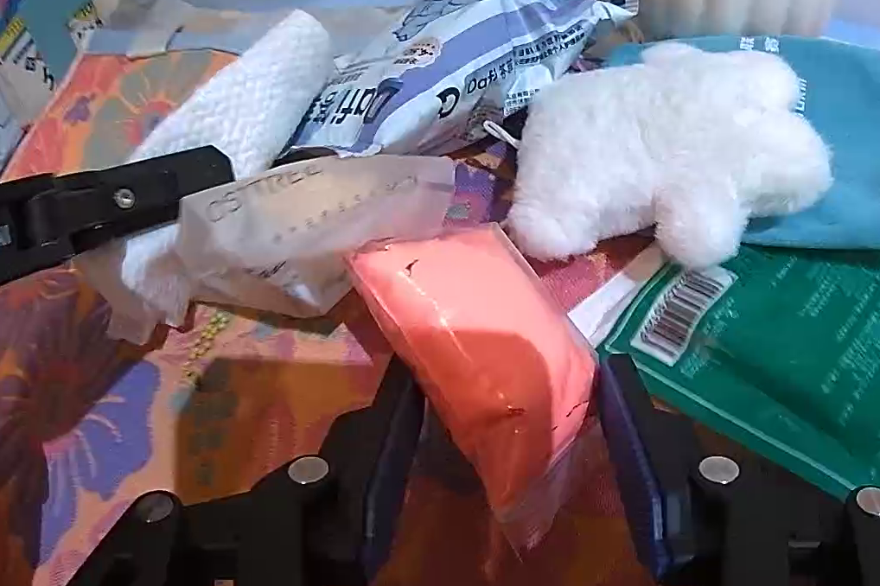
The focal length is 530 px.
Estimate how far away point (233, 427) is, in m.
0.137
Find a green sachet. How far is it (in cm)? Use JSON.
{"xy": [872, 380], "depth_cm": 9.4}
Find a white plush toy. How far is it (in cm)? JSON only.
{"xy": [660, 151], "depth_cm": 13.6}
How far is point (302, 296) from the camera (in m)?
0.119
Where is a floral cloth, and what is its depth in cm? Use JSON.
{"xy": [68, 398], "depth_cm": 14.3}
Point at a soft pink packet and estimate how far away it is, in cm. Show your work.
Pixel: (483, 337)
Opposite edges: (426, 240), (568, 479)
Apparent size = √((568 - 426)² + (479 - 240)²) = 278 px
Real size ≈ 6.3 cm
Depth = focal length · real size / apparent size = 530 · 6.3 / 278 = 12.0 cm
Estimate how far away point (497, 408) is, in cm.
10.2
